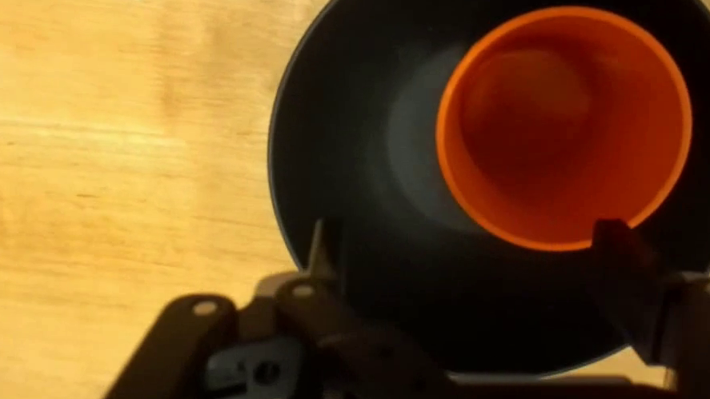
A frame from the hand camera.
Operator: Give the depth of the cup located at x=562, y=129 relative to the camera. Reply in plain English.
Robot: Roughly 25.9 cm.
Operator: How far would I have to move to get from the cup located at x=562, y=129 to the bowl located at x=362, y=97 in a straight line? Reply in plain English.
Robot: Close to 9.0 cm.
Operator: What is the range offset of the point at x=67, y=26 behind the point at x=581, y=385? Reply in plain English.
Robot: Looks like 19.3 cm.
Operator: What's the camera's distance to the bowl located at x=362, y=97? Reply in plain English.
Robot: Its depth is about 26.4 cm.
